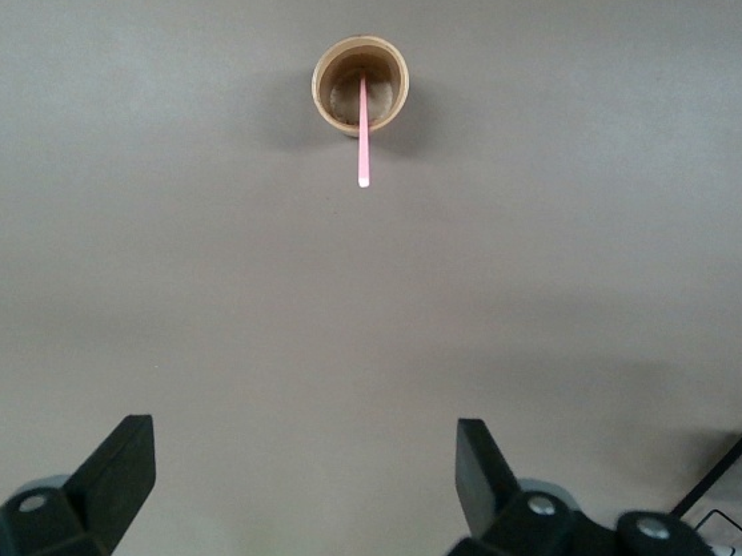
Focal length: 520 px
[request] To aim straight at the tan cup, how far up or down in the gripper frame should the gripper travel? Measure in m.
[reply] Up: 0.196 metres.
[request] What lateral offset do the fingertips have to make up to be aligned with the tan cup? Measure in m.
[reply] Right: 0.033 metres.
